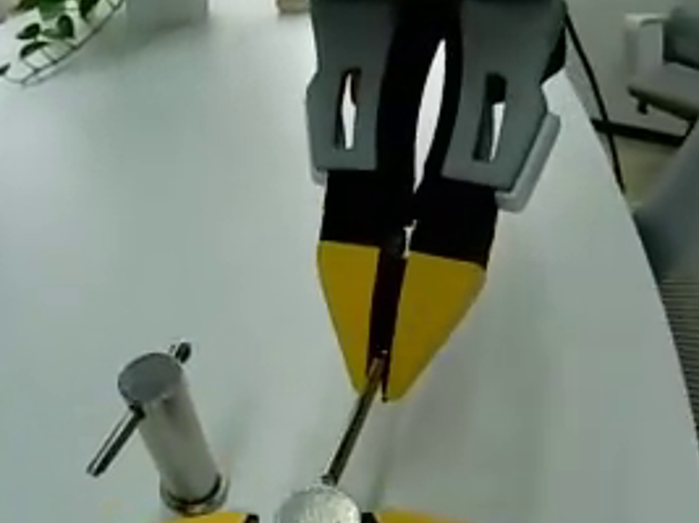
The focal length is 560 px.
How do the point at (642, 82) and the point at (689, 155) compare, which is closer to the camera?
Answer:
point at (689, 155)
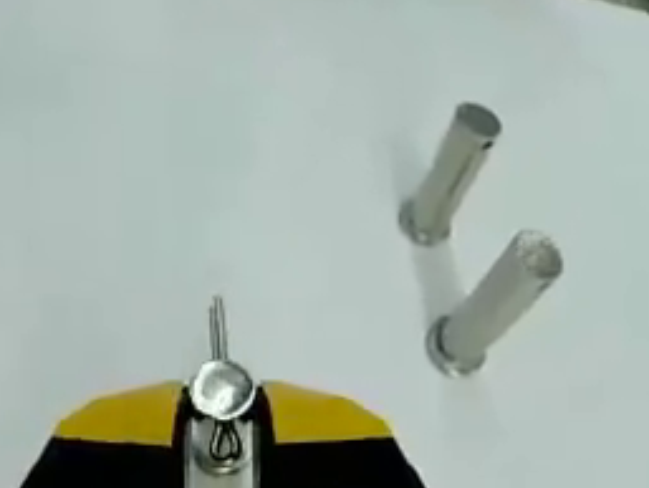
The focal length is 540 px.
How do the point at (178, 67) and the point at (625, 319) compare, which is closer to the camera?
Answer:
point at (625, 319)
